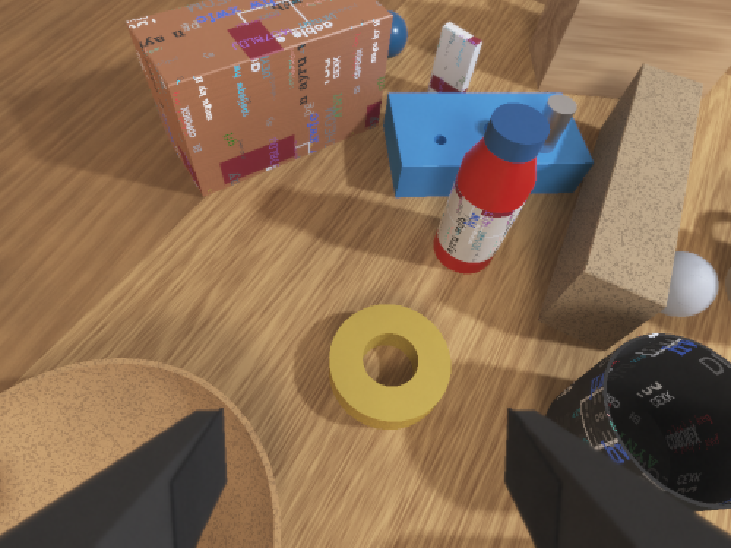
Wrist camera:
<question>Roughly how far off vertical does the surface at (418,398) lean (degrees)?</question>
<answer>90 degrees</answer>
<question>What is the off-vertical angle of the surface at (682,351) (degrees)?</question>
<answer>1 degree</answer>
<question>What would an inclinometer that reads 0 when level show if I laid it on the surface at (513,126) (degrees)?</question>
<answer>0 degrees</answer>
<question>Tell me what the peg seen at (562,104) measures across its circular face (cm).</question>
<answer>2.0 cm</answer>
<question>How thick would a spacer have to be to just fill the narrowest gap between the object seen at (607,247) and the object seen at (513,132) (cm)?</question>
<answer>4.2 cm</answer>
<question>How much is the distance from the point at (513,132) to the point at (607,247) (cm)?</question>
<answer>8.9 cm</answer>
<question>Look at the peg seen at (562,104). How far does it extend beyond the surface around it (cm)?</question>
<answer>3.6 cm</answer>
